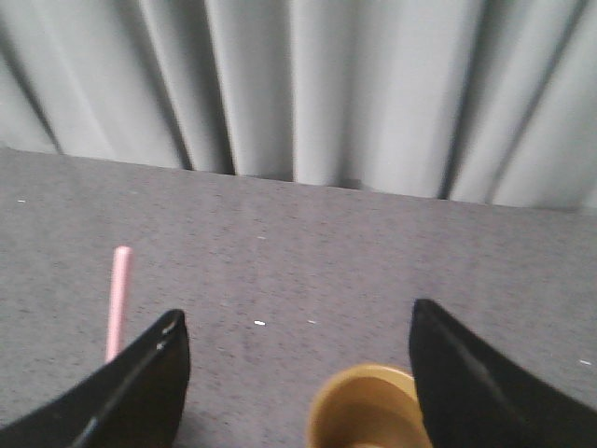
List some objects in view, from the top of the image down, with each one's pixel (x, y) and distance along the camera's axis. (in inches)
1. gray curtain: [492, 102], 18.0 in
2. pink stick: [122, 255], 9.8 in

